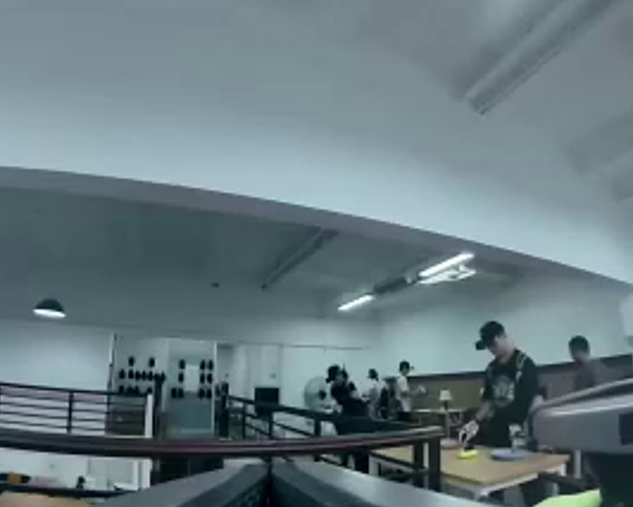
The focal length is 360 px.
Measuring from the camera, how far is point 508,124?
3.11m

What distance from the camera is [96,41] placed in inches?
67.01

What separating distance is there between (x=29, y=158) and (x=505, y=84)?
128.38 inches

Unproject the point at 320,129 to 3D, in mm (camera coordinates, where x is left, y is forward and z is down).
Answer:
(-31, 2136, -746)

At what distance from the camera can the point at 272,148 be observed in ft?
6.35

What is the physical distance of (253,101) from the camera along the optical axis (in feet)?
6.57

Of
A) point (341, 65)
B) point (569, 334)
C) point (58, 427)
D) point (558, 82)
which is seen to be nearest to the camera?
point (341, 65)

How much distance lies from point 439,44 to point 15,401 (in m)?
8.28

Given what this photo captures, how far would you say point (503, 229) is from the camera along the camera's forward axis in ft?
8.41

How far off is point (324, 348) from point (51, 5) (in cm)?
628.3

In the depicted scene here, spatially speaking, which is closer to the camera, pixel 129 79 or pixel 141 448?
pixel 141 448

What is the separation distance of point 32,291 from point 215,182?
621.1 centimetres

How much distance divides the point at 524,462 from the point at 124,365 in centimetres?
775.0

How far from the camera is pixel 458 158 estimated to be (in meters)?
2.62

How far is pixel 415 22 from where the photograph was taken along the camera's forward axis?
8.104 ft

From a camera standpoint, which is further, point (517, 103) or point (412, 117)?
point (517, 103)

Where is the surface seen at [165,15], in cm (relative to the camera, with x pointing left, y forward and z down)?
(90.0, 195.2, -154.0)

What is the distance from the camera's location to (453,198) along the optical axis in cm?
243.2

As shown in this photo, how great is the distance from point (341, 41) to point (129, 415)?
7274 mm

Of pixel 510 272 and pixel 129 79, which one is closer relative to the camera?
pixel 129 79

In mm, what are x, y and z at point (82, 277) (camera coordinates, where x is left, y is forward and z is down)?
(4434, 5925, 391)

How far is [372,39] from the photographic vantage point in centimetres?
263.2

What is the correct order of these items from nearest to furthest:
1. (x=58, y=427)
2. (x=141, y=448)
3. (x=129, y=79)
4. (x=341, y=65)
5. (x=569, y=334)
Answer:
(x=141, y=448), (x=129, y=79), (x=341, y=65), (x=569, y=334), (x=58, y=427)
